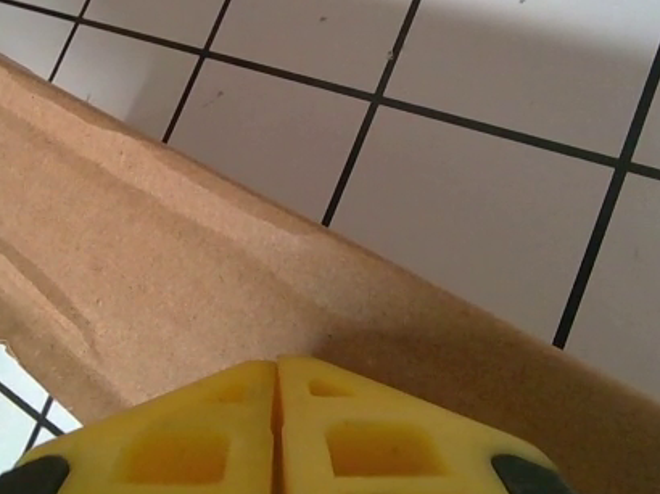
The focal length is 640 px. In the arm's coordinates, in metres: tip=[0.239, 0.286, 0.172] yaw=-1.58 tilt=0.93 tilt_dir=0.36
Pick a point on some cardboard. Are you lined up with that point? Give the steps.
Cardboard: pixel (129, 272)
Spot straight below the gripper: (474, 399)
Gap right in the picture ≈ -0.031 m
Gap up in the picture ≈ 0.022 m
Picture right, in the arm's axes = (cos(yaw), sin(yaw)) = (cos(-1.58), sin(-1.58)) = (-0.009, -1.000)
Picture up, in the arm's axes = (-sin(yaw), cos(yaw)) = (1.000, -0.009)
Move = gap right × picture right + gap up × picture up = -0.031 × (-0.009, -1.000) + 0.022 × (1.000, -0.009) = (0.022, 0.031) m
Target = tip + move = (0.239, 0.286) + (0.022, 0.031) = (0.261, 0.317) m
Length of the move = √(0.022² + 0.031²) = 0.038 m
Lined up (within 0.02 m)? 0.038 ≥ 0.02, so no
